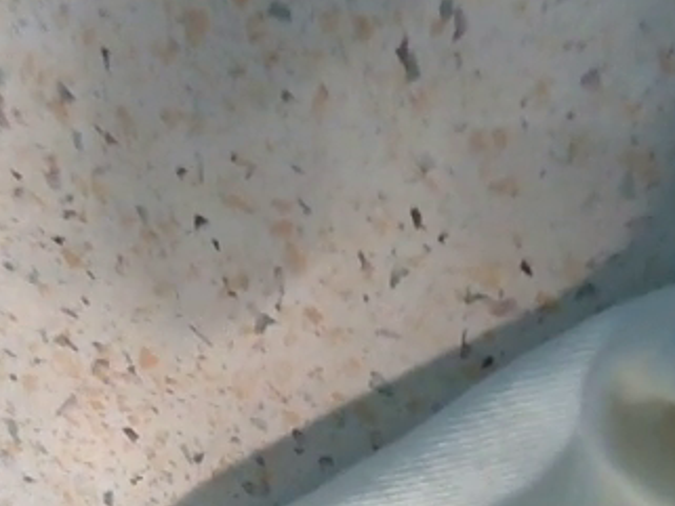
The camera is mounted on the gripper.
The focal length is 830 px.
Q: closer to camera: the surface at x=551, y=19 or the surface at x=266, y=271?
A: the surface at x=551, y=19
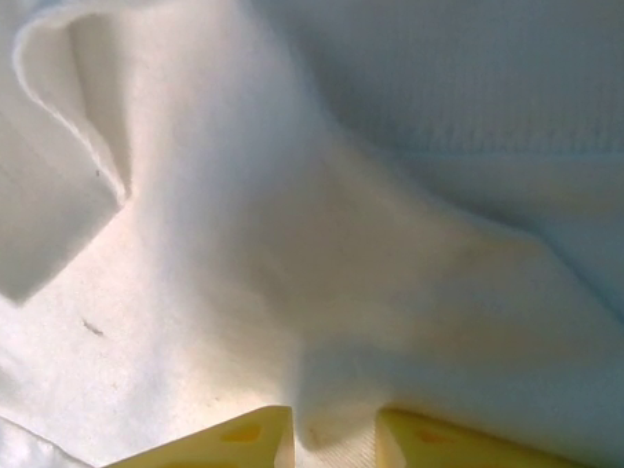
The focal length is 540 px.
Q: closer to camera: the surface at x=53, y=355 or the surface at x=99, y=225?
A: the surface at x=99, y=225
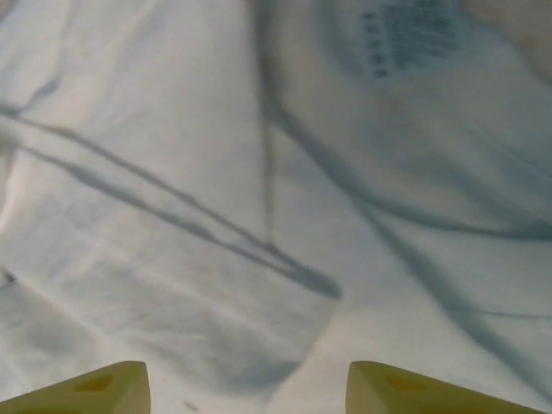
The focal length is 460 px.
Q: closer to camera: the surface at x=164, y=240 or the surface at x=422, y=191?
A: the surface at x=422, y=191
